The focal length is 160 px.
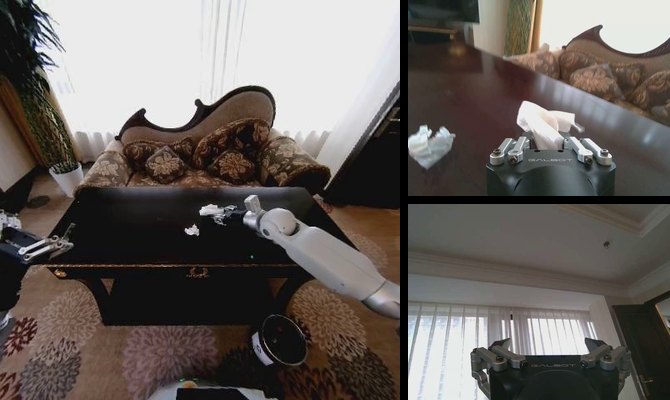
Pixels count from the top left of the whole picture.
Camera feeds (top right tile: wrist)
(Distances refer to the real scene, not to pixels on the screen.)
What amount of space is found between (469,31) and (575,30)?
1.50m

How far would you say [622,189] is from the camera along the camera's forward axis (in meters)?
0.19

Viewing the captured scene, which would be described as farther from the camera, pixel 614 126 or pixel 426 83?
pixel 426 83

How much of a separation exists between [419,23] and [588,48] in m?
2.02

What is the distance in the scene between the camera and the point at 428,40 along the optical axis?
1.95m

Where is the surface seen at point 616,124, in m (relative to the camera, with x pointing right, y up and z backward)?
(0.144, -0.045, -0.290)

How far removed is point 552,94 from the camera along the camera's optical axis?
1.198ft

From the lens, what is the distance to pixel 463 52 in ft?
1.86

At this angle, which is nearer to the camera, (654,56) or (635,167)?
(635,167)

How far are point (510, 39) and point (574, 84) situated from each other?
1138 millimetres

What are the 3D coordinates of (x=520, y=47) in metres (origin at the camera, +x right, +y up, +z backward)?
(-0.217, 0.663, -2.038)

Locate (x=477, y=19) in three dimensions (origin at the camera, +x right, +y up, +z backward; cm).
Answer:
(-76.5, 102.7, -204.3)

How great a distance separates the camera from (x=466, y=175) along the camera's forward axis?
0.18m

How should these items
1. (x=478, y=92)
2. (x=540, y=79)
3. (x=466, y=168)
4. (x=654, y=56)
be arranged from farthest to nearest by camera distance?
(x=654, y=56) → (x=540, y=79) → (x=478, y=92) → (x=466, y=168)

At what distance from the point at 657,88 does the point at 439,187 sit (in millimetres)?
1261

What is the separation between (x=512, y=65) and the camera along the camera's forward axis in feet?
1.65

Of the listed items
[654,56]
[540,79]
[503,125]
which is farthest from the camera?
[654,56]

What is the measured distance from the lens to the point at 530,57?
1335 mm

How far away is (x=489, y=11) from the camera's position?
234.9 cm

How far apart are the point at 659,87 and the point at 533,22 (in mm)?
1924

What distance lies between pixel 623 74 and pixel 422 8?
2.28 metres

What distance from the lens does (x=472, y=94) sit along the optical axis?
334 millimetres

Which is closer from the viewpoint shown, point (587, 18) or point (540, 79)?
point (540, 79)
